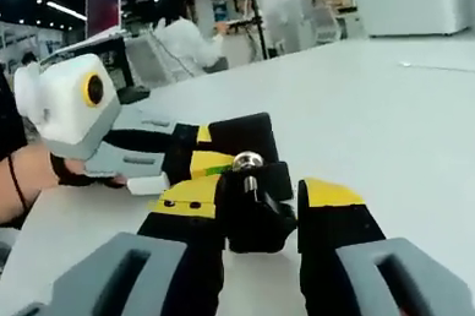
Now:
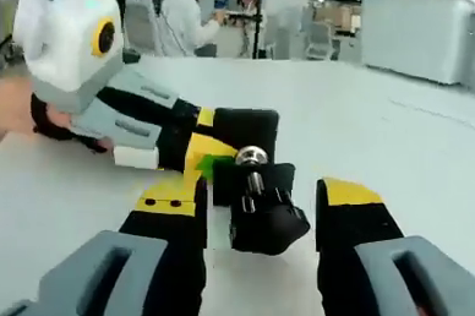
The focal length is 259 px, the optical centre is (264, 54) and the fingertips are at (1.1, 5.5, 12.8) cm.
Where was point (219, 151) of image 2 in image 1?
[219, 162]
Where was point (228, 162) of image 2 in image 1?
[227, 171]
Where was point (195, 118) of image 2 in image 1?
[194, 136]
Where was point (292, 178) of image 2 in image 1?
[287, 175]
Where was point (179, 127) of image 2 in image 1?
[181, 149]
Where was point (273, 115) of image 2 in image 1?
[265, 117]
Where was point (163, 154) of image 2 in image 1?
[170, 176]
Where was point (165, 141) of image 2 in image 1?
[170, 164]
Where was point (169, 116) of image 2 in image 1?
[171, 142]
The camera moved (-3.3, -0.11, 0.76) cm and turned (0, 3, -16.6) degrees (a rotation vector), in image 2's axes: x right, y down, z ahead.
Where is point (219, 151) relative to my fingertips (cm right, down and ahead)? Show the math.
Match in image 1: (219, 162)
Lens distortion: too large to triangulate
Estimated depth ≈ 16.9 cm
Right of the camera ≈ -3.1 cm
Down from the camera ≈ 6.7 cm
Offset = (right, down, depth) − fingertips = (-3.1, 6.7, 16.9) − (1.1, 5.5, 12.8) = (-4.2, 1.2, 4.1) cm
Would closing now pinch that exact spot? no
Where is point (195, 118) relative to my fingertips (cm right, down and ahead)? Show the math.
Match in image 1: (194, 136)
Lens distortion: too large to triangulate
Estimated depth ≈ 19.1 cm
Right of the camera ≈ -5.4 cm
Down from the camera ≈ 5.0 cm
Offset = (right, down, depth) − fingertips = (-5.4, 5.0, 19.1) − (1.1, 5.5, 12.8) = (-6.5, -0.5, 6.3) cm
Would closing now pinch that exact spot? no
